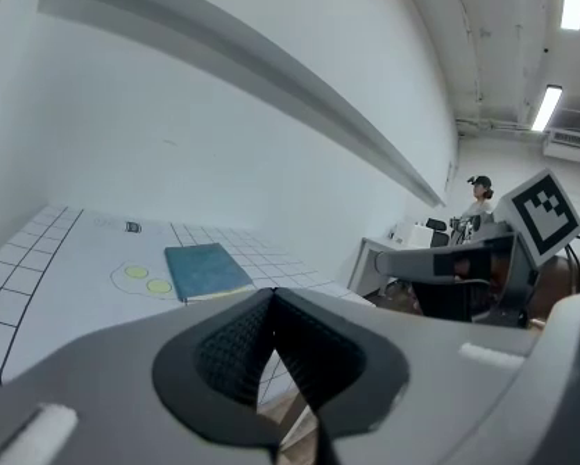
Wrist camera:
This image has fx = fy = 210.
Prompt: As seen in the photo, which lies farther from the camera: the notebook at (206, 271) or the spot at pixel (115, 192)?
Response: The spot at pixel (115, 192)

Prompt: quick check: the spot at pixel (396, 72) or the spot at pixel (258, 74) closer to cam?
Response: The spot at pixel (258, 74)

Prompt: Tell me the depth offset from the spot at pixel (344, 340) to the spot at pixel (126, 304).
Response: 21.0 centimetres

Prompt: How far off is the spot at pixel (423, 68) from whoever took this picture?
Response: 144.2 centimetres

